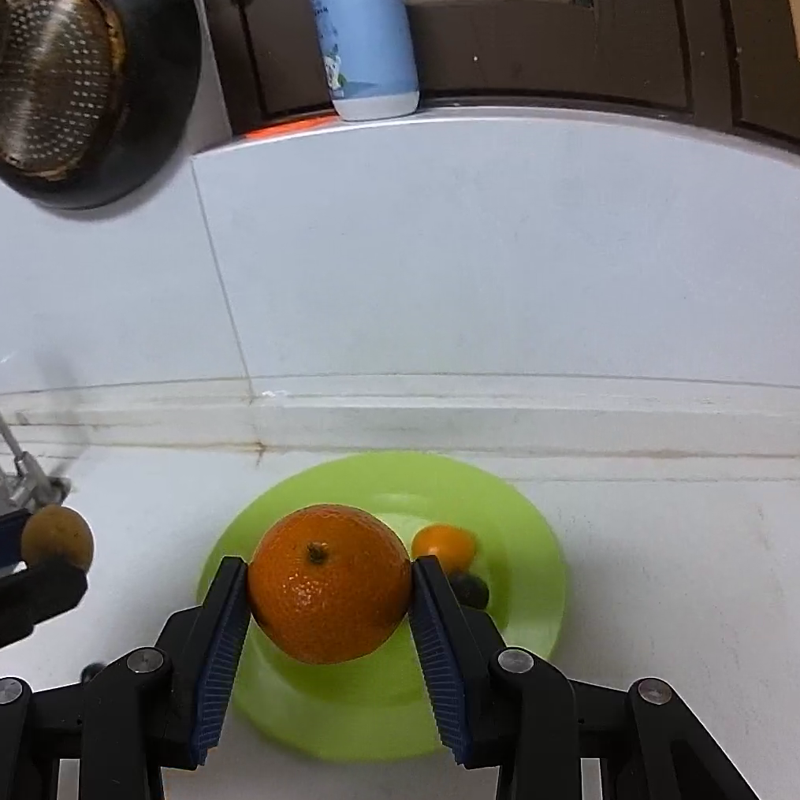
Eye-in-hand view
### If a gripper meant to grasp the rightmost of the kiwi or the large orange at pixel [330, 584] in the image slipped onto the other one, which did it end up grasping?
a. the kiwi
b. the large orange
a. the kiwi

### To carry something from the large orange at pixel [330, 584] over to the kiwi, which direction in the camera image does the arm travel, left or right?
a. left
b. right
a. left

